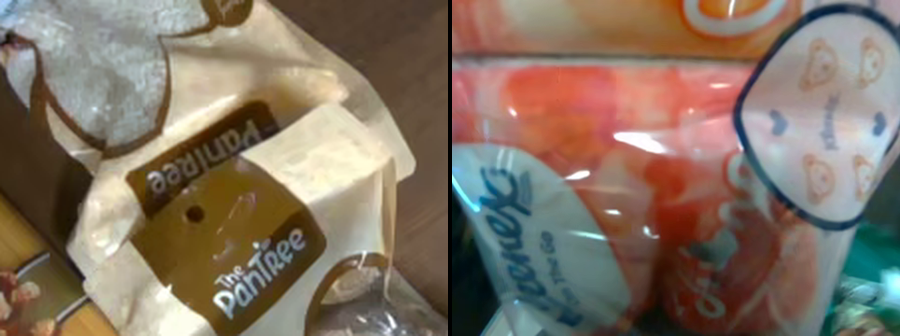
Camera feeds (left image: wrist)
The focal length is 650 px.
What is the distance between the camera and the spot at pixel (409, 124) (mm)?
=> ~292 millimeters
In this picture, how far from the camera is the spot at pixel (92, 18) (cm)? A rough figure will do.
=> ~29 centimeters
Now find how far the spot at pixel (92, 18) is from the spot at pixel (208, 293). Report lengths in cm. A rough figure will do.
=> ~13 centimeters
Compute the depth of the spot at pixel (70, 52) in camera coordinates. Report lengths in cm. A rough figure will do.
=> ~31 centimeters
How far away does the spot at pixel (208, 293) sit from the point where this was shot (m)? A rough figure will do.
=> ~0.29 meters
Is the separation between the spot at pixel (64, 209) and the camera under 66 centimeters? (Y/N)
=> Y
